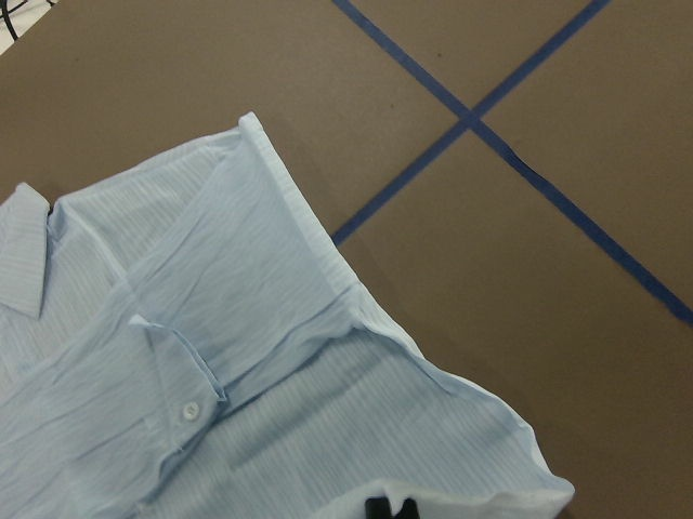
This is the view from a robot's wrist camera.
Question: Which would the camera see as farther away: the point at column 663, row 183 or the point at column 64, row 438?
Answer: point at column 64, row 438

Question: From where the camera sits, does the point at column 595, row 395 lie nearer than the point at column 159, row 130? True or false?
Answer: true

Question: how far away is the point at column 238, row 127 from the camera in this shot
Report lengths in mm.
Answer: 420

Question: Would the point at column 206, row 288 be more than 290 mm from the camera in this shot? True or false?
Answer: true

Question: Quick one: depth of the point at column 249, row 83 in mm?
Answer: 432

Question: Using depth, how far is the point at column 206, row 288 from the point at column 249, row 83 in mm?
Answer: 181

